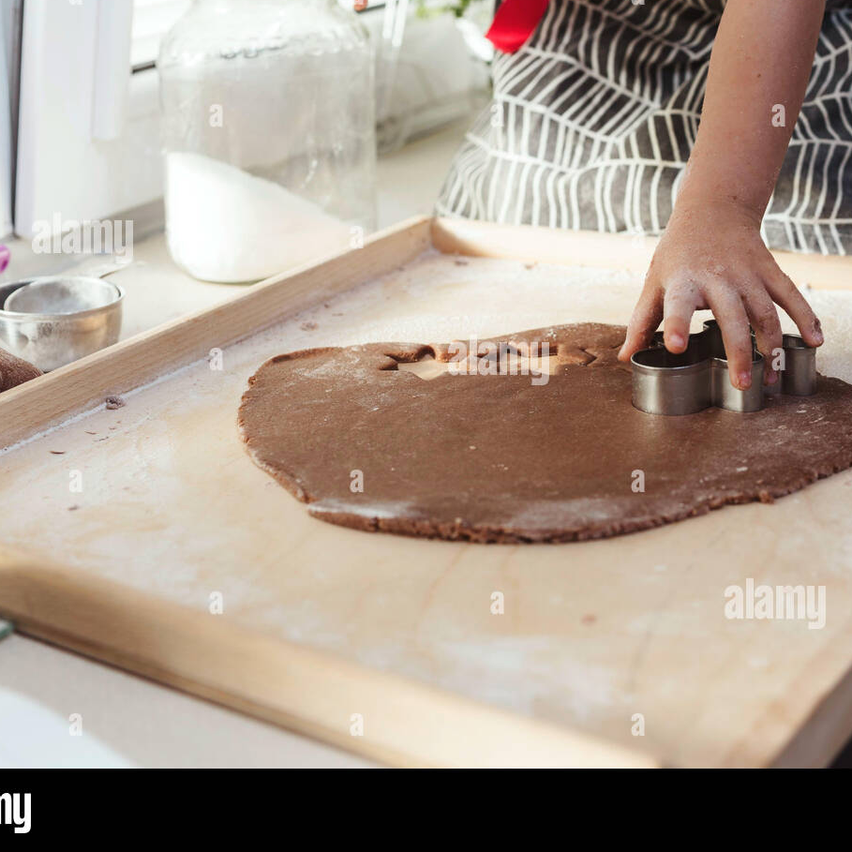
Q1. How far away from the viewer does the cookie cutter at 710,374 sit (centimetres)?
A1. 97.7 cm

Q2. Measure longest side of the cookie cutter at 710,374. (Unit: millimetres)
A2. 91 mm

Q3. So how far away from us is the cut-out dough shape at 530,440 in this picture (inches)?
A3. 37.1 in

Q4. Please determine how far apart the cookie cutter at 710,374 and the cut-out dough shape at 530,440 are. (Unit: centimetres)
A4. 10.4 cm

